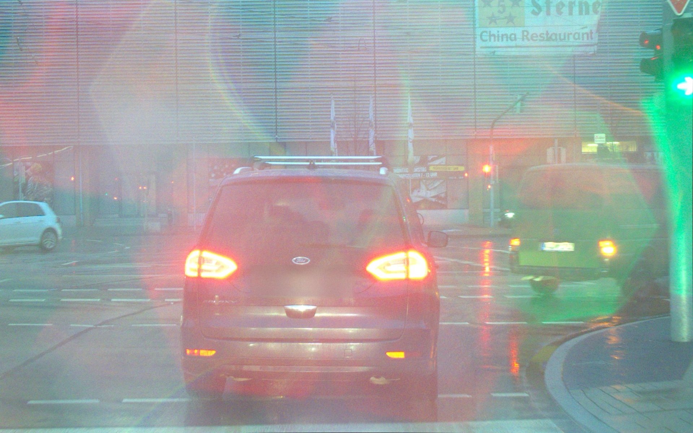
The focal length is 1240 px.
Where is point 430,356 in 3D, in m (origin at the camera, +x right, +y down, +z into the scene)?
(0.56, 0.92, 7.95)

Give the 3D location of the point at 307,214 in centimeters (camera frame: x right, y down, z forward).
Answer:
(-24, 1, 803)

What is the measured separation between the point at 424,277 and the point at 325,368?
87 centimetres

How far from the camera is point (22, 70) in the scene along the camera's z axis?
2641 inches

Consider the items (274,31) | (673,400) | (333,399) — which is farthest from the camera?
(274,31)

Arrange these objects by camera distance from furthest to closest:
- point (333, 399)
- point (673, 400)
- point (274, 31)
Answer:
point (274, 31), point (673, 400), point (333, 399)

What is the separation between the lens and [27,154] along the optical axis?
223 ft

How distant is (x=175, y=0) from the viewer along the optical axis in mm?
66948

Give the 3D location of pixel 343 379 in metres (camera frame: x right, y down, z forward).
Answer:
(0.00, 1.06, 7.92)

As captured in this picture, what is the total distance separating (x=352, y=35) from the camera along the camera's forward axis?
6667cm

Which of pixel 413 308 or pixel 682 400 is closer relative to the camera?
pixel 413 308

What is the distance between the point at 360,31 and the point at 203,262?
59.4 metres

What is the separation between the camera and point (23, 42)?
6734 cm

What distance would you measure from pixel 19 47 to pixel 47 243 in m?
35.6

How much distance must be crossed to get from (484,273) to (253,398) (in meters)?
1.68

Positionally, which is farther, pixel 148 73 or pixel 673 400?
pixel 148 73

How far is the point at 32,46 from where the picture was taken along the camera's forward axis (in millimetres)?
67184

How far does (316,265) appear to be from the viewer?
7.99 m

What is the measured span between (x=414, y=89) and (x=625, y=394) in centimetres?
5777

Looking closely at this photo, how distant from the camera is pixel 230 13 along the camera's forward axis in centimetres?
6675

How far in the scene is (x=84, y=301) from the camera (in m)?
7.92

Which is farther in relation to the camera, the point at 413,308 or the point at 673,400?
the point at 673,400

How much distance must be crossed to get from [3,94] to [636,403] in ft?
205
